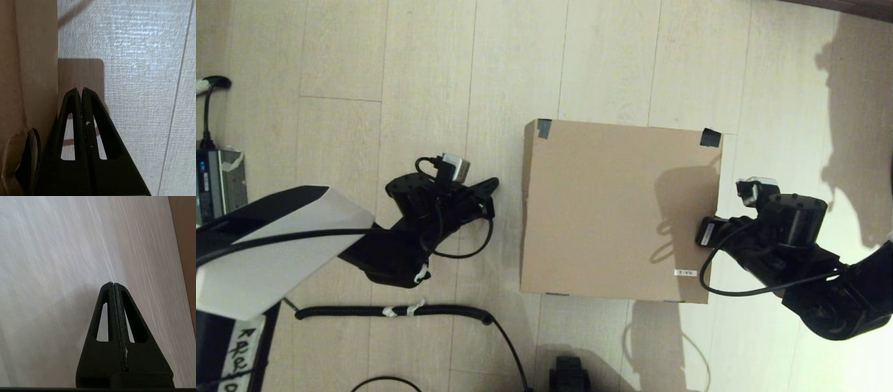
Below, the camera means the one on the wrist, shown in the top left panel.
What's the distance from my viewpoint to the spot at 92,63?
18.2 cm
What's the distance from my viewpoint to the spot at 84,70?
18.3 cm
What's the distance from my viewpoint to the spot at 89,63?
18.2 cm
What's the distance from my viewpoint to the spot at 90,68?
18.3 cm
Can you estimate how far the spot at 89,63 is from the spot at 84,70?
0.7 cm
